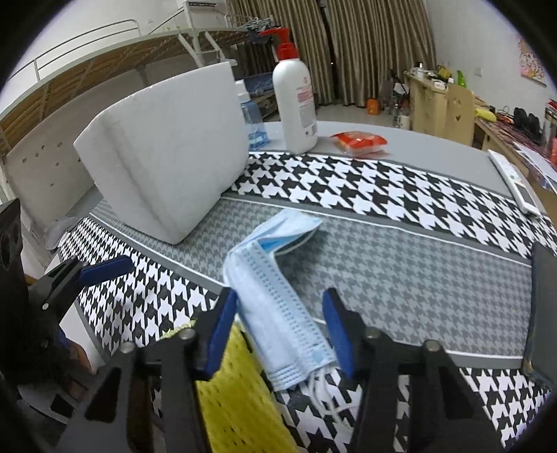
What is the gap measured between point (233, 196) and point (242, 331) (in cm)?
17.6

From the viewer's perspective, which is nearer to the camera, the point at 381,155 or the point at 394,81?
the point at 381,155

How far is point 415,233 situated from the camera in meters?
0.17

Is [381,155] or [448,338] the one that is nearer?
[448,338]

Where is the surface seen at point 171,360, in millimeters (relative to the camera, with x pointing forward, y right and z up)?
(59, -38, -43)

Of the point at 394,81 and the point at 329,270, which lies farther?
the point at 394,81

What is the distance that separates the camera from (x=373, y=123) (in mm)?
2299

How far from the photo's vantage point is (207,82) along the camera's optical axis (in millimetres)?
180

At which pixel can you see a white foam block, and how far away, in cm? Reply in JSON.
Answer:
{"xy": [167, 157], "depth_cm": 17.1}

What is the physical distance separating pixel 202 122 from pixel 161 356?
21.8cm

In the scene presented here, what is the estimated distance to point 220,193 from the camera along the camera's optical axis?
0.26 meters

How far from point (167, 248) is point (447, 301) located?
27.5 centimetres

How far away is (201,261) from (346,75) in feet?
12.29

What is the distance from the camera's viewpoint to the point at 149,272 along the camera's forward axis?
0.20m

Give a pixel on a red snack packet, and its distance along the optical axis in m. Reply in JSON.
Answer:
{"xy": [360, 140], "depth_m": 0.262}

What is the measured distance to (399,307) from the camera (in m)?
0.13

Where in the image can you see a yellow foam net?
(240,393)

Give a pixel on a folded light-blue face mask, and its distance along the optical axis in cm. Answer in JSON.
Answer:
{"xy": [274, 302], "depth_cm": 11.5}

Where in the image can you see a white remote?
[515,184]

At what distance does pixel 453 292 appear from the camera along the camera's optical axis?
0.405 ft

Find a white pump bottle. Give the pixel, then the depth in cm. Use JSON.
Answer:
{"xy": [296, 100], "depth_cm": 24.6}

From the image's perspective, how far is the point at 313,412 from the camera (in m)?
0.10

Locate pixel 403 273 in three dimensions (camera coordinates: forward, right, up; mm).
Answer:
(147, 99, -28)
